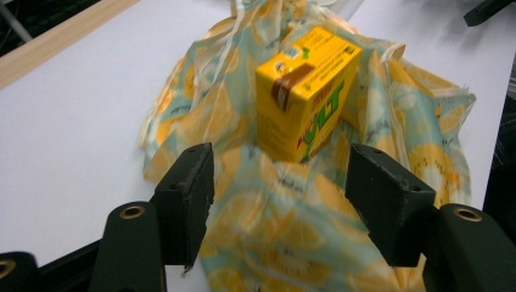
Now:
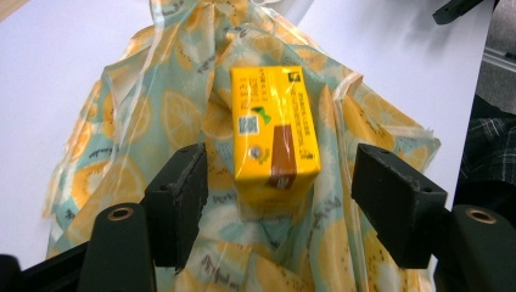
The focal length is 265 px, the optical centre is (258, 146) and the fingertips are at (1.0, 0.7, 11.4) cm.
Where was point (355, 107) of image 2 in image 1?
[400, 65]
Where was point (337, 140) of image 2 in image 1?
[385, 87]
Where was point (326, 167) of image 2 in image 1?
[376, 101]
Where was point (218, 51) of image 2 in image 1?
[281, 36]
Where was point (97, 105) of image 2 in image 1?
[179, 76]
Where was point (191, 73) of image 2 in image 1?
[261, 48]
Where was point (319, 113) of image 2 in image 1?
[369, 69]
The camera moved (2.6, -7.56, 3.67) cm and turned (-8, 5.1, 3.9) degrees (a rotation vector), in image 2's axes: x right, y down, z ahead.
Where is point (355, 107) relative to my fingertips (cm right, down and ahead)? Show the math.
Same point in image 1: (400, 65)
Lens distortion: small
With the camera's turn undone = (400, 65) rotated by (8, -5.1, -3.9) degrees = (371, 18)
Parallax in y = 18 - 107 = -89 px
Pixels from centre = 18 - 146 = -128 px
Depth = (focal length × move down - pixels from centre × move ahead) / parallax = (265 × (-7.56) - (-128) × 3.67) / (-89) = (-2003.4 - (-469.76)) / (-89) = -1533.64 / (-89) = 17.2 cm
Right of the camera = (x - centre x) × depth / focal length = (355 - 258) × 17.2 / 265 = 6.3 cm
Down from the camera = (y - centre y) × depth / focal length = (107 - 146) × 17.2 / 265 = -2.5 cm
From the fingertips = (right, down, depth) - fingertips = (6.3, -2.5, 17.2) - (1.0, 0.7, 11.4) = (5.3, -3.2, 5.8) cm
Between the fingers? no
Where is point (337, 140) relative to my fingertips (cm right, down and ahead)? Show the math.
Same point in image 1: (385, 87)
Lens distortion: small
With the camera's turn undone = (385, 87) rotated by (8, -5.1, -3.9) degrees = (356, 42)
Parallax in y = 42 - 140 = -98 px
Pixels from centre = 42 - 146 = -104 px
Depth = (focal length × move down - pixels from centre × move ahead) / parallax = (265 × (-7.56) - (-104) × 3.67) / (-98) = (-2003.4 - (-381.68)) / (-98) = -1621.72 / (-98) = 16.5 cm
Right of the camera = (x - centre x) × depth / focal length = (337 - 258) × 16.5 / 265 = 4.9 cm
Down from the camera = (y - centre y) × depth / focal length = (140 - 146) × 16.5 / 265 = -0.4 cm
From the fingertips = (right, down, depth) - fingertips = (4.9, -0.4, 16.5) - (1.0, 0.7, 11.4) = (3.9, -1.1, 5.1) cm
Between the fingers? no
